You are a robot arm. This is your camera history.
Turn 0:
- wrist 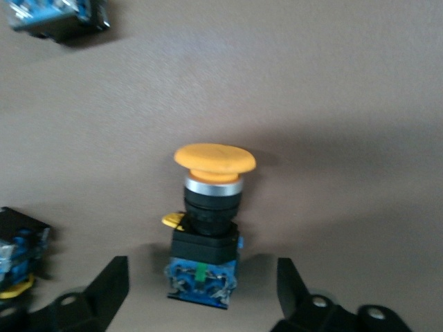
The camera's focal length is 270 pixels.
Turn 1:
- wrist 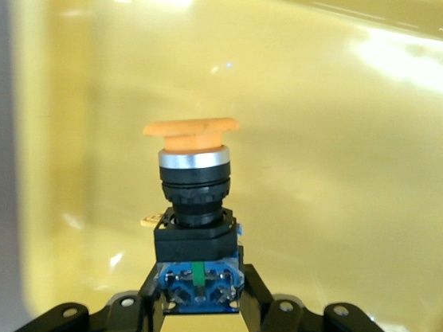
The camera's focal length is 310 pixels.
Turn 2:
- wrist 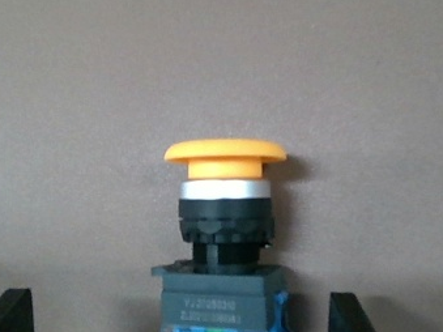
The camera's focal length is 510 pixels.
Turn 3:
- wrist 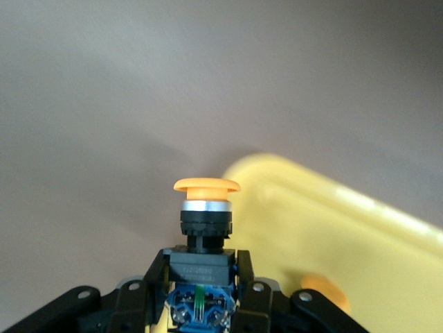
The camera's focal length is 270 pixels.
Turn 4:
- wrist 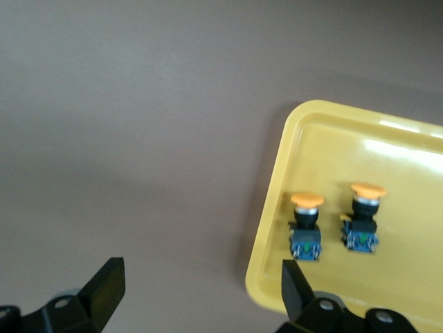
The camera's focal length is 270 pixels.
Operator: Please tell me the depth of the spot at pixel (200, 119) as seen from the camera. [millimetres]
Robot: About 351 millimetres.
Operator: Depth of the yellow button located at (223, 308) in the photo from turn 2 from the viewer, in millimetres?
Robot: About 148 millimetres.
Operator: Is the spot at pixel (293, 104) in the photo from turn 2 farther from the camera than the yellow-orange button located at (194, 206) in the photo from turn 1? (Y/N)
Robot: Y.
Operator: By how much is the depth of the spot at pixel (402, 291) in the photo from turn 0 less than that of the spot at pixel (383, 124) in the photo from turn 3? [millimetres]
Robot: 69 millimetres.
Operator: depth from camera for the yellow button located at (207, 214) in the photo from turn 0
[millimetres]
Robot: About 129 millimetres.
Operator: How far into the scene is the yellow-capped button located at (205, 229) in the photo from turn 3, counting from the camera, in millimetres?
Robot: About 141 millimetres.
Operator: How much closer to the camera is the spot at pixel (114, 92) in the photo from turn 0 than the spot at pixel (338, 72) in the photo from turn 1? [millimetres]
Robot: 26 millimetres.
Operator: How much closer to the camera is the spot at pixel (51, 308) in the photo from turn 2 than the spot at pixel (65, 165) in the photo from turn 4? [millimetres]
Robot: 181 millimetres.
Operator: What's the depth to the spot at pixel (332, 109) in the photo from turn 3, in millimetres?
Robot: About 224 millimetres.
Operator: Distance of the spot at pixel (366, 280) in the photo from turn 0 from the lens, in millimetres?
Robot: About 155 millimetres.
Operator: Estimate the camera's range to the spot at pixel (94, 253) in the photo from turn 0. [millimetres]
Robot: About 171 millimetres.
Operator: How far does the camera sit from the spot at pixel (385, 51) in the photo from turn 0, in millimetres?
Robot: About 132 millimetres.
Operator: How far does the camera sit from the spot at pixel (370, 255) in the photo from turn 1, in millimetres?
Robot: About 219 millimetres.
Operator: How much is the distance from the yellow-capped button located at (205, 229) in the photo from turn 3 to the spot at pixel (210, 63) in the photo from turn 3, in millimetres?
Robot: About 145 millimetres.
